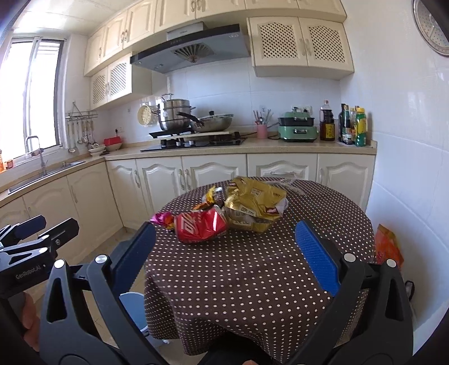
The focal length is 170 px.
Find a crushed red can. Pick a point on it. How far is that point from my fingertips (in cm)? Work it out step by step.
Where the fingertips would meet: pixel (227, 220), depth ≈ 12.9 cm
Crushed red can: pixel (201, 226), depth ≈ 33.6 cm
Ahead = object depth - fingertip depth = 33.6 - 12.9 = 20.7 cm
Right of the fingertips ≈ -5.1 cm
Down from the fingertips ≈ 7.2 cm
Total distance = √(ahead² + right² + down²) = √(20.7² + (-5.1)² + 7.2²) = 22.5 cm
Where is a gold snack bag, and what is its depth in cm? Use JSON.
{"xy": [252, 206], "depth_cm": 33.7}
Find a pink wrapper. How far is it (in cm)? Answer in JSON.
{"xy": [161, 218], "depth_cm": 35.7}
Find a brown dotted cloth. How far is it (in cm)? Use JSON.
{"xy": [252, 269], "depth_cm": 24.2}
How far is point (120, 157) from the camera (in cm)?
120.9
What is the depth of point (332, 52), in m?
0.843
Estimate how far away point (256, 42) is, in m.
0.962
